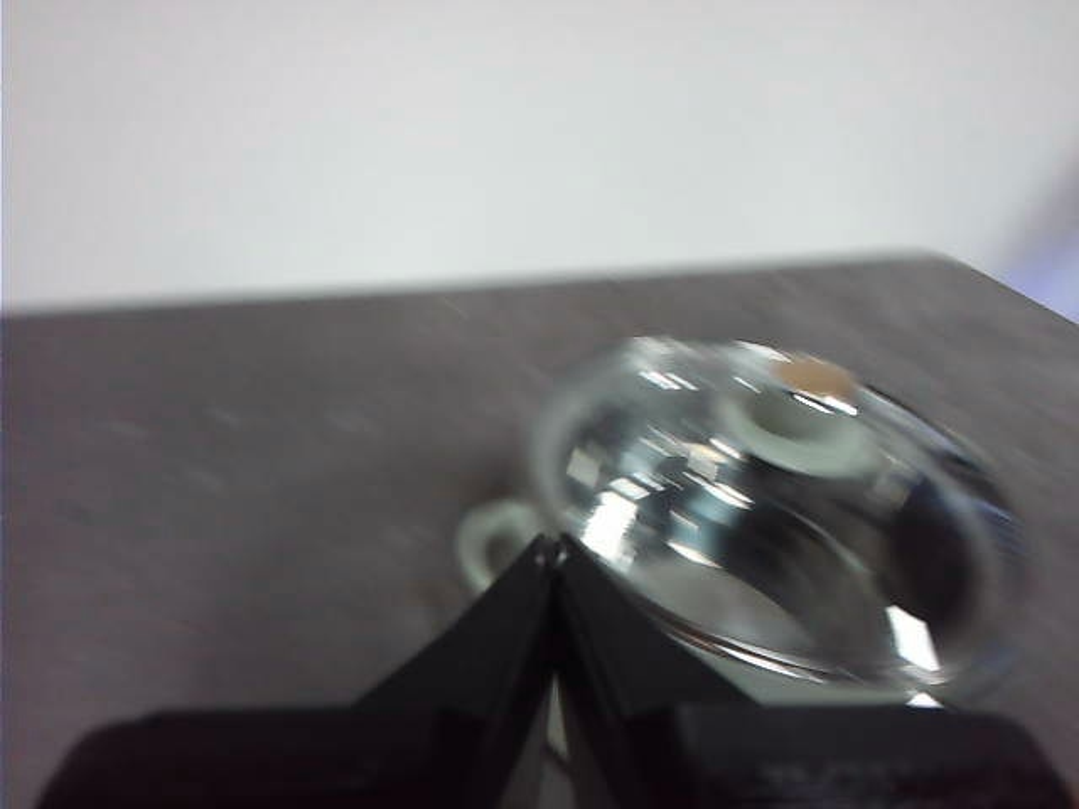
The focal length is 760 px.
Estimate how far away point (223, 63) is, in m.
0.590
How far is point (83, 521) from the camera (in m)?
0.458
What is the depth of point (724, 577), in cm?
46.9
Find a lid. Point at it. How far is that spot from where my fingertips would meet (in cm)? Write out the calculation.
Where the fingertips would meet: pixel (551, 560), depth ≈ 13.3 cm
Lid: pixel (803, 530), depth ≈ 47.1 cm
Ahead = object depth - fingertip depth = 47.1 - 13.3 = 33.8 cm
Right of the fingertips ≈ 15.4 cm
Down from the fingertips ≈ 5.0 cm
Distance = sqrt(ahead^2 + right^2 + down^2) = sqrt(33.8^2 + 15.4^2 + 5.0^2) = 37.5 cm
